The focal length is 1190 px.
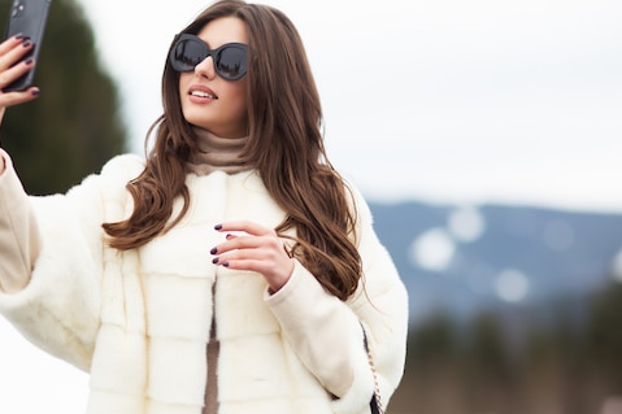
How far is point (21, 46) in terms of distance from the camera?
2.59 m

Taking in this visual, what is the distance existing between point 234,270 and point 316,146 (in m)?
0.50

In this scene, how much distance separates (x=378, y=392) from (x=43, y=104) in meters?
26.6

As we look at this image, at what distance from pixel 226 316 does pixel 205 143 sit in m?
0.56

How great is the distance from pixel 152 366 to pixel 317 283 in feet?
1.55

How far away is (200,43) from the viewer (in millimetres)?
3231

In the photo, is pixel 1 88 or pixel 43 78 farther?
pixel 43 78

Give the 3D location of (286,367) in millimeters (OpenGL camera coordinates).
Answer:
(-64, -416, -3065)

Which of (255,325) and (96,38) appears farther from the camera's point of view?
(96,38)

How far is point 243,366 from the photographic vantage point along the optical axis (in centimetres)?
302

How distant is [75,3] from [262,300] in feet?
100

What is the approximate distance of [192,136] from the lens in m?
3.34

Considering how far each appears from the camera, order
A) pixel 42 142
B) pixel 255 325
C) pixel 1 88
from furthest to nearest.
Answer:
1. pixel 42 142
2. pixel 255 325
3. pixel 1 88

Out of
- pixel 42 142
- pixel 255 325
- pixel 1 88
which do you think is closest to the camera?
pixel 1 88

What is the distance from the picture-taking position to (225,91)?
325 cm

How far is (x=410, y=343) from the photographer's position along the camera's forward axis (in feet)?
192

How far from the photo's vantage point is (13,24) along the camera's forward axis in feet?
8.89

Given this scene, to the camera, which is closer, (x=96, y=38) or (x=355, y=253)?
(x=355, y=253)

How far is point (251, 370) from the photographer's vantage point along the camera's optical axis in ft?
9.90

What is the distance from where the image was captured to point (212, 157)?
336 centimetres

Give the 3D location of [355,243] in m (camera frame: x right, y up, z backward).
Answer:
(0.12, -0.10, -3.30)

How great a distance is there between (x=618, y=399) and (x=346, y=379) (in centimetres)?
5339

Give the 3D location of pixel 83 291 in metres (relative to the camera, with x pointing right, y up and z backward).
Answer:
(-0.56, -0.21, -2.93)
